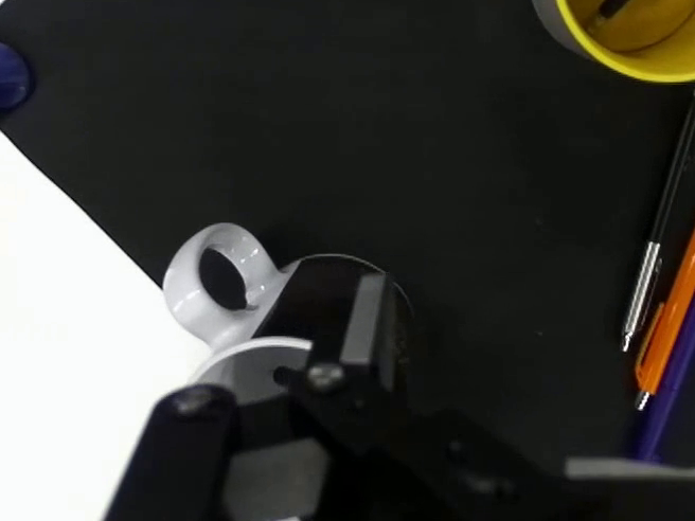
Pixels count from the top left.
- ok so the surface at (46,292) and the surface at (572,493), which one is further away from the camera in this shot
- the surface at (46,292)
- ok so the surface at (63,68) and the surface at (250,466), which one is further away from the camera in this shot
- the surface at (63,68)
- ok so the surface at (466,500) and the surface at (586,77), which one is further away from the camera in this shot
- the surface at (586,77)
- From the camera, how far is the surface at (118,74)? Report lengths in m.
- ~0.357m
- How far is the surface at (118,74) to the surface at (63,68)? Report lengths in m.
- ~0.026m
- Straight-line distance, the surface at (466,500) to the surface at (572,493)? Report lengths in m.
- ~0.012m
